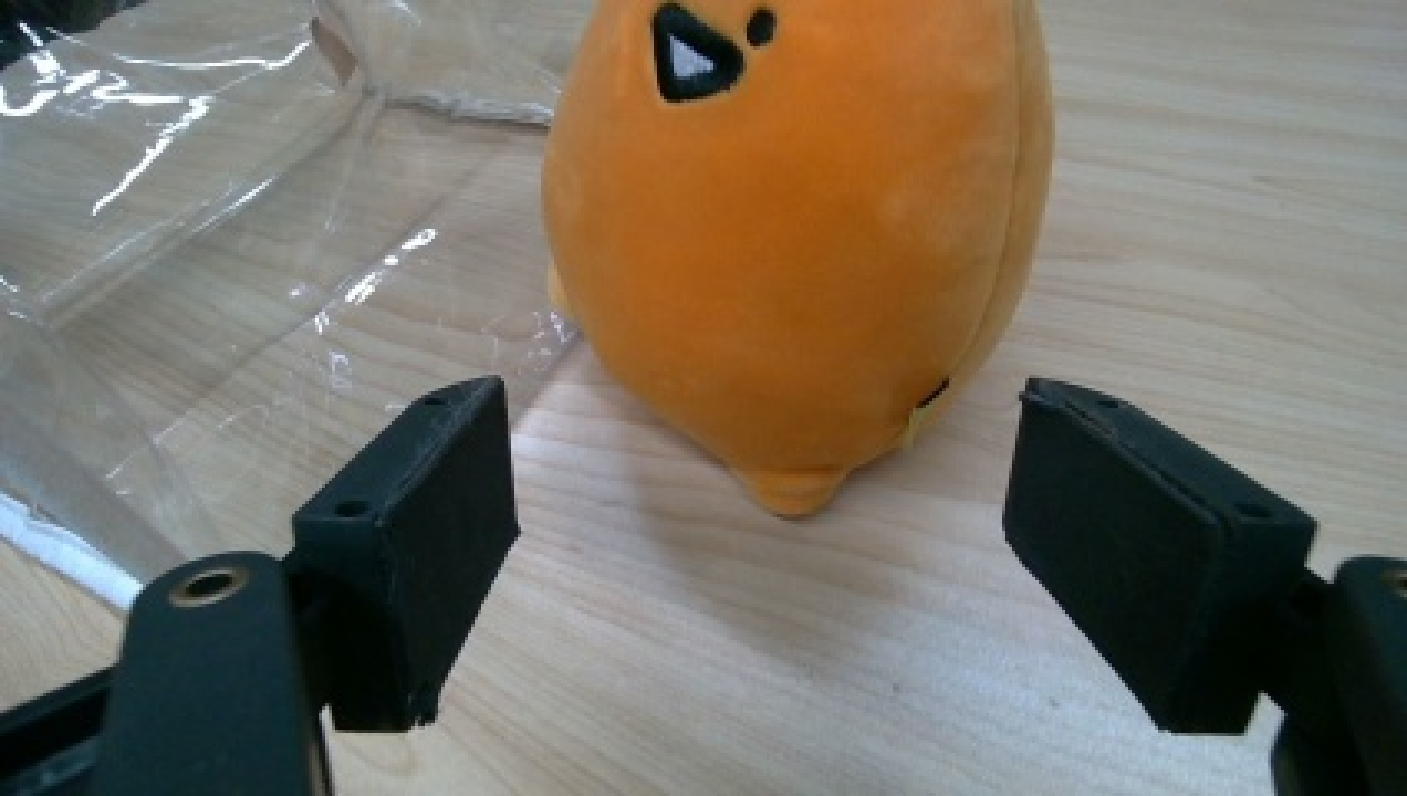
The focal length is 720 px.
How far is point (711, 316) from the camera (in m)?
0.143
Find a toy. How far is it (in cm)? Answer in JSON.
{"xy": [798, 233], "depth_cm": 12.9}
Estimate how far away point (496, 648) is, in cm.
17.8
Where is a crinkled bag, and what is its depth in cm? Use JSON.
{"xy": [200, 200], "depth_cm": 32.6}
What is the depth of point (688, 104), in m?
0.130
